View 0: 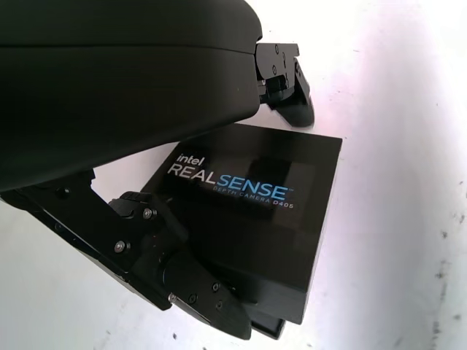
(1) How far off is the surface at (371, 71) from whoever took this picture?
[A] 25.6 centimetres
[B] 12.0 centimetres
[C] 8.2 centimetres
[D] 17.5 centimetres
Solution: [A] 25.6 centimetres
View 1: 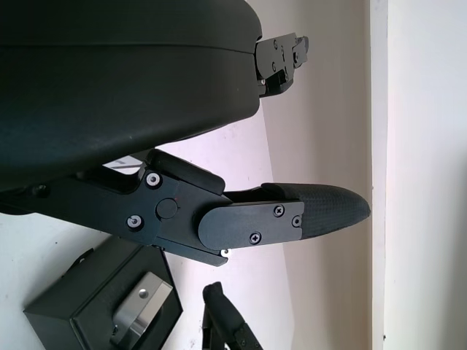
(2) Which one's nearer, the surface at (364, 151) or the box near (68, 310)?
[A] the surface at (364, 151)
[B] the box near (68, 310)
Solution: [B] the box near (68, 310)
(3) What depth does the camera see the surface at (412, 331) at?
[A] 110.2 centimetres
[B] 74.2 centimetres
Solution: [B] 74.2 centimetres
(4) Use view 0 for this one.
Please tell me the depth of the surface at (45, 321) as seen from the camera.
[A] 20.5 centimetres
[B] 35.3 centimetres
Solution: [A] 20.5 centimetres
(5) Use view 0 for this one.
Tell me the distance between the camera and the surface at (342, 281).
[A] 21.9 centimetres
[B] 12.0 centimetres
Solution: [A] 21.9 centimetres
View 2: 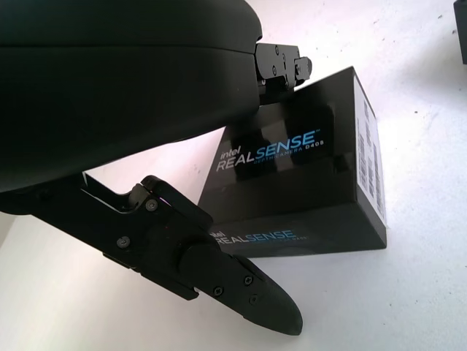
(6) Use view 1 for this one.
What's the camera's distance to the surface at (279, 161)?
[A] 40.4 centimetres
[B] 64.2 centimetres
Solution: [B] 64.2 centimetres
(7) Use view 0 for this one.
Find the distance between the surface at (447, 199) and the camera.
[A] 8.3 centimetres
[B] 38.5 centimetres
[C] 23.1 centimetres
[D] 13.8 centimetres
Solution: [C] 23.1 centimetres
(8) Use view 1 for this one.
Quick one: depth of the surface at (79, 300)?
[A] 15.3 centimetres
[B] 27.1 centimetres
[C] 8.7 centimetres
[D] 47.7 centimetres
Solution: [A] 15.3 centimetres
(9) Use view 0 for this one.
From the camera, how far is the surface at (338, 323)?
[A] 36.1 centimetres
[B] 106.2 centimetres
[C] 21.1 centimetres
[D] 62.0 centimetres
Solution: [C] 21.1 centimetres
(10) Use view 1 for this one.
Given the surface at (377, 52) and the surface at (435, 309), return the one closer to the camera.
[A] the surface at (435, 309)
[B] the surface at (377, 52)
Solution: [B] the surface at (377, 52)
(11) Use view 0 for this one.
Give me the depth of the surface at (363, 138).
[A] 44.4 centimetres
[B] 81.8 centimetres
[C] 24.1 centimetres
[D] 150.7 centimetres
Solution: [C] 24.1 centimetres
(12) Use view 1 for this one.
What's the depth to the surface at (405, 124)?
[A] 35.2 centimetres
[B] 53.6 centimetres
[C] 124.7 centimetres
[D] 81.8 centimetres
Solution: [B] 53.6 centimetres
